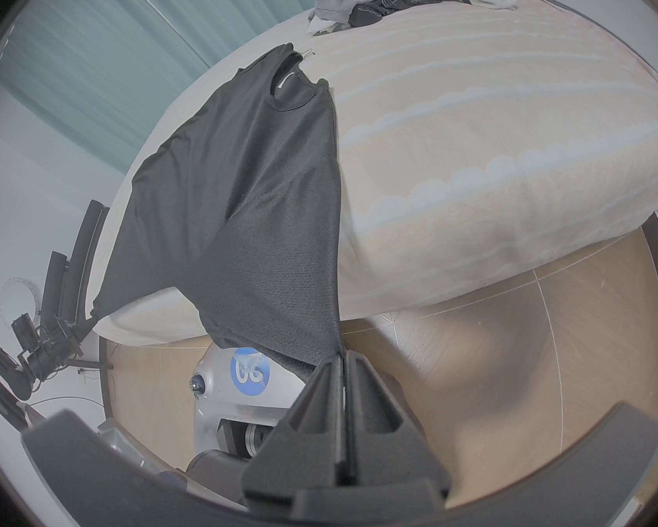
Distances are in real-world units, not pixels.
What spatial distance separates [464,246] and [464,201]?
0.037 meters

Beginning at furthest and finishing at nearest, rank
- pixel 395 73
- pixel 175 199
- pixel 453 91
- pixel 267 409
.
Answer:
pixel 267 409 → pixel 175 199 → pixel 395 73 → pixel 453 91

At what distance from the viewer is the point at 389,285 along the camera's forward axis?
17.6cm

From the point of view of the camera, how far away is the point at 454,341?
1.344 feet

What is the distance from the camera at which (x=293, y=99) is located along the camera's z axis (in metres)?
0.192

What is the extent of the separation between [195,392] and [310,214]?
47.3cm

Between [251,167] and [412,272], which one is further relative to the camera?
[251,167]

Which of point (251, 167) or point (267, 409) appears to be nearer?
point (251, 167)

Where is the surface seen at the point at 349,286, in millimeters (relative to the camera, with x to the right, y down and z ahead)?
(18, 21, 180)

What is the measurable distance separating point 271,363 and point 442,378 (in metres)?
0.386

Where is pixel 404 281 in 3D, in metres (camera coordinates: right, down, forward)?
(0.067, 0.017, 0.172)

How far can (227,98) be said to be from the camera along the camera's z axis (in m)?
0.261

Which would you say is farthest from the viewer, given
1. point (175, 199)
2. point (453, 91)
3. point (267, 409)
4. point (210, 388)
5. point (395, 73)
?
point (210, 388)

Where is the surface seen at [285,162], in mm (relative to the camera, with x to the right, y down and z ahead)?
(-39, -88, 163)

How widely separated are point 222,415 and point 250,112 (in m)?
0.520

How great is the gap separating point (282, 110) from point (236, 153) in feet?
0.232

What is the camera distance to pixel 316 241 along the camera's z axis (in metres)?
0.122

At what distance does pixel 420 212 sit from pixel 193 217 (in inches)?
9.32

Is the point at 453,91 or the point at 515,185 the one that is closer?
the point at 515,185

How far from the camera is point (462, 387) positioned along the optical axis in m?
0.371

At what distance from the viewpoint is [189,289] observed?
178mm

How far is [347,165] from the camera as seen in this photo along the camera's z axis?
0.143m

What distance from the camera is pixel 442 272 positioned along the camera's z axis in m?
0.161
